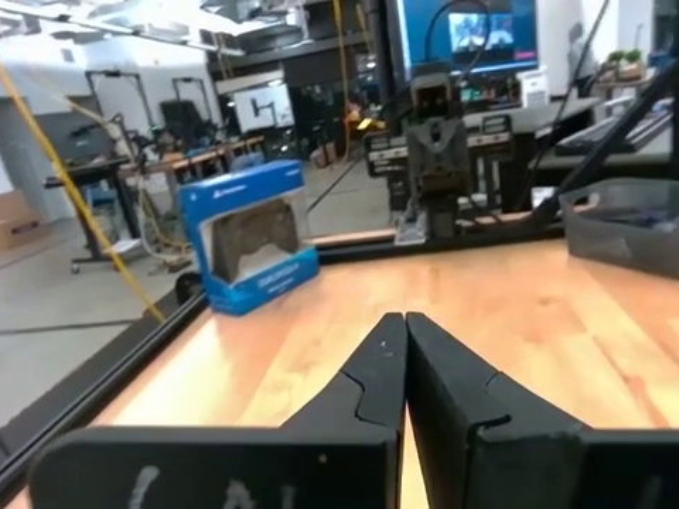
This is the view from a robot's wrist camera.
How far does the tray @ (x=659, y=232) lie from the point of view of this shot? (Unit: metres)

0.504

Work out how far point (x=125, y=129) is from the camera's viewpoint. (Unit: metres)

4.364

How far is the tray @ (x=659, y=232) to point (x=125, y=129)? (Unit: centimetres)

466.9

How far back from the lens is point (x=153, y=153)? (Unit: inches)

194.7

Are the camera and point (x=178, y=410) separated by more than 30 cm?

yes

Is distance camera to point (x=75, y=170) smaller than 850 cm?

yes

